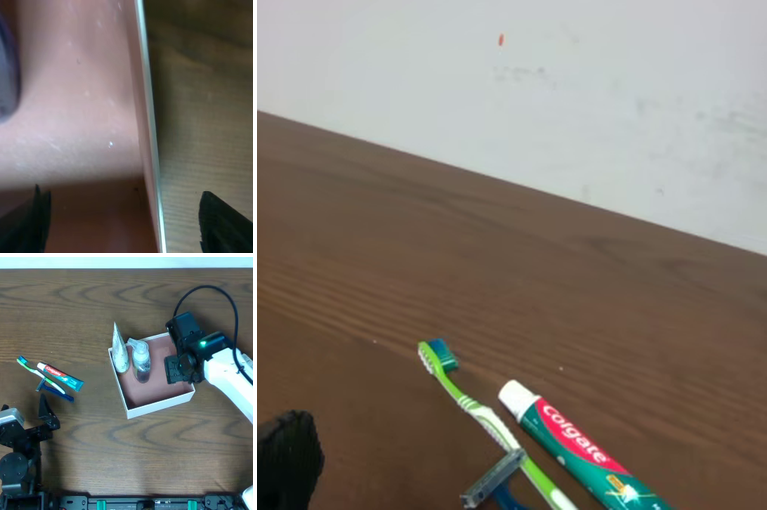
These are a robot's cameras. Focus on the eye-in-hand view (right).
(1) How far should the fingers shift up or down, in the wrist frame, to be in line with the small blue-grey razor at (497,479) (centimeters)? Reply in plain English.
Solution: The gripper's vertical error to the small blue-grey razor at (497,479), expressed in its own frame, is 14.3 cm down.
(2) Looking at this frame, how far are the fingertips from the green-and-blue plastic toothbrush at (473,402) (centimeters)? Reply in plain English.
Solution: From the end effector fingertips to the green-and-blue plastic toothbrush at (473,402) it is 21.8 cm.
(3) How far ahead of your fingertips is the small blue-grey razor at (497,479), counting only the way the gripper faces (centimeters)? Reply in plain English.
Solution: For the fingertips to be even with the small blue-grey razor at (497,479), the arm must advance 10.7 cm.
(4) Does the small blue-grey razor at (497,479) lie on the left-hand or right-hand side of the gripper? Reply in plain English.
Solution: Relative to my fingers, the small blue-grey razor at (497,479) is on my left.
